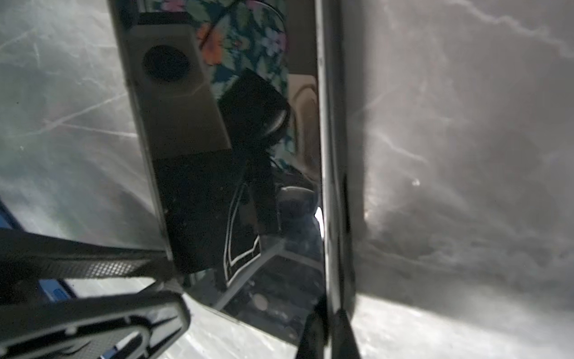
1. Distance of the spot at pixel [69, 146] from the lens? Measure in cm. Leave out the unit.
12.7
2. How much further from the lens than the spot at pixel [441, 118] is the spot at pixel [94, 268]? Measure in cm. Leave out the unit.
8.7
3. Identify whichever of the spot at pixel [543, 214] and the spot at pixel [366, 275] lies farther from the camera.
spot at pixel [366, 275]
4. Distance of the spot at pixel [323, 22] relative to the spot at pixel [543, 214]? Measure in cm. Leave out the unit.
5.7
